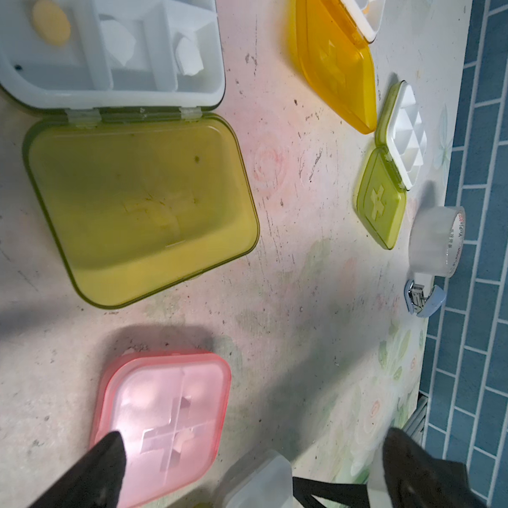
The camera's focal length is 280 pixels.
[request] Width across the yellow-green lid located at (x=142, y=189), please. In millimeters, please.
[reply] 98 millimeters
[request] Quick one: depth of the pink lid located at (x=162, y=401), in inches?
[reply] 5.7 inches
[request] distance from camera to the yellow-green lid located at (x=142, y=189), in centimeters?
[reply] 13.5 centimeters
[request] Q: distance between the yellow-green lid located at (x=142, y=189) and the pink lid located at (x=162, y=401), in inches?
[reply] 3.9 inches
